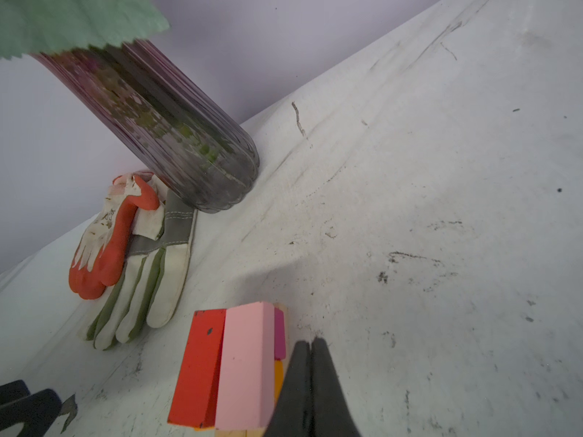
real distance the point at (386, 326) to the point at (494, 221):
97 millimetres
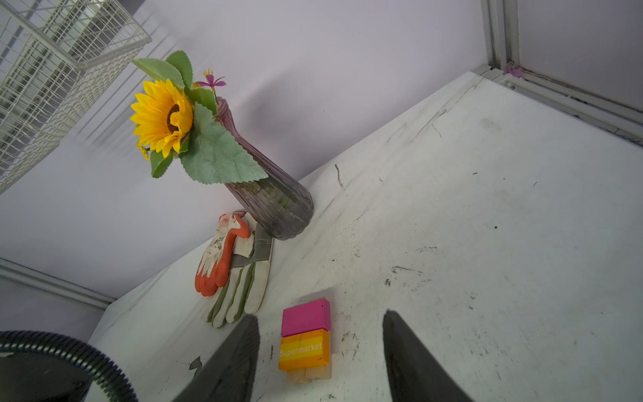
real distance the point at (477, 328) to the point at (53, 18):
583 millimetres
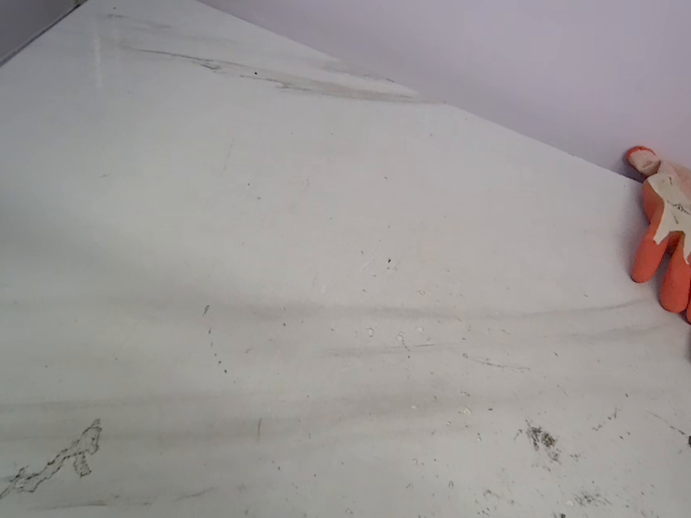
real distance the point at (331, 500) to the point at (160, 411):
92 millimetres
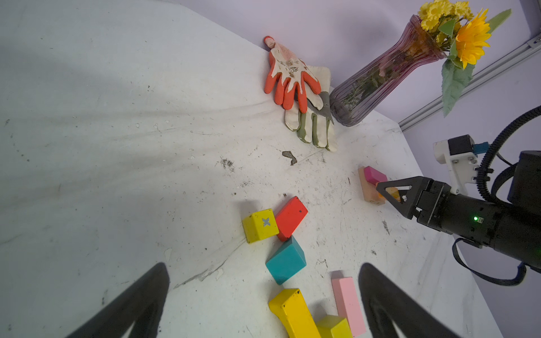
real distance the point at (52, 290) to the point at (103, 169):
97 millimetres
